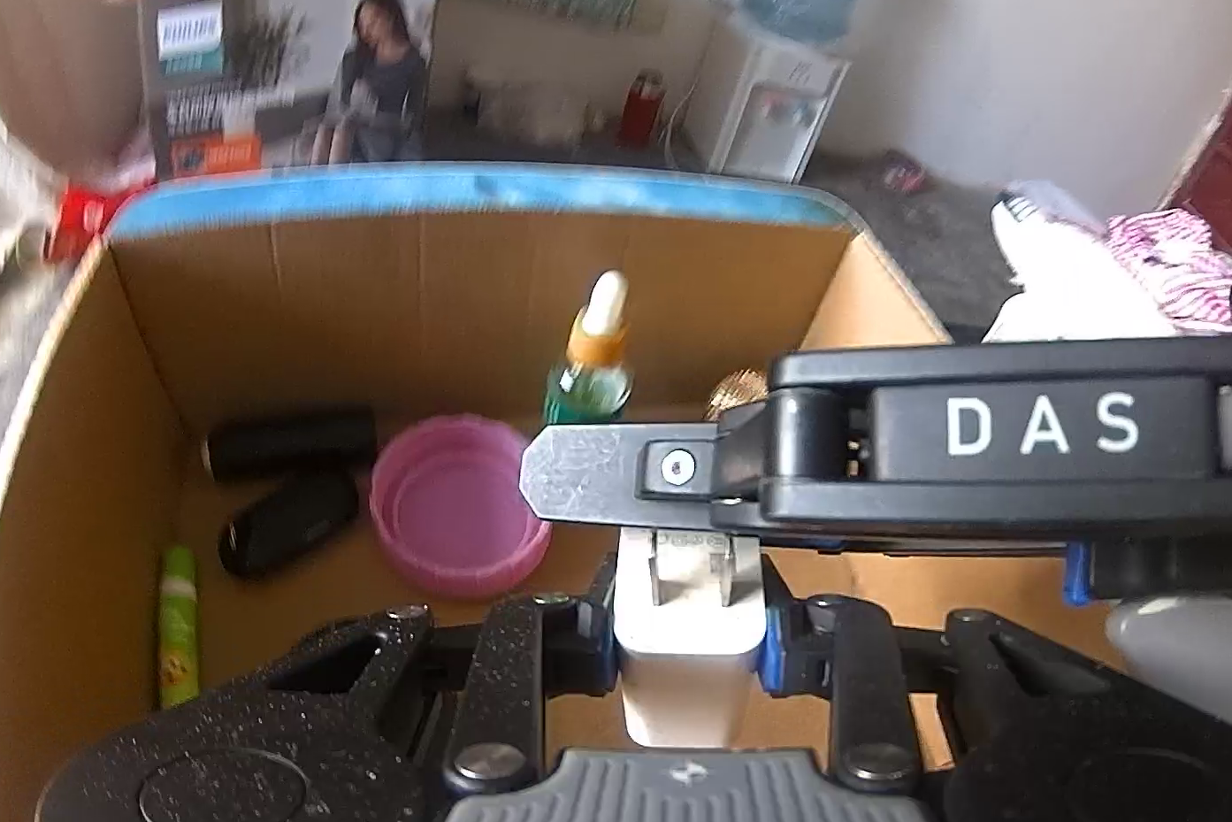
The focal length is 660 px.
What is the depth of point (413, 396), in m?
0.27
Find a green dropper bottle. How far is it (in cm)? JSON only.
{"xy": [593, 378], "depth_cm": 25.0}
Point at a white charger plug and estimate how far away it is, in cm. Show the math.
Pixel: (685, 661)
Endpoints: (615, 637), (761, 643)
Size in the image = sqrt((761 - 615)^2 + (643 - 637)^2) = 146 px
Real size: about 2.5 cm
Depth = focal length * real size / size in the image = 660 * 2.5 / 146 = 11.3 cm
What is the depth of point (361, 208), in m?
0.20
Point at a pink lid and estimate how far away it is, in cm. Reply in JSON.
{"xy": [455, 510], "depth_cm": 25.4}
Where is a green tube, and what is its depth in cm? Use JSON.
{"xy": [177, 626], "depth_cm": 18.1}
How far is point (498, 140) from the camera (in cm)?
141.0
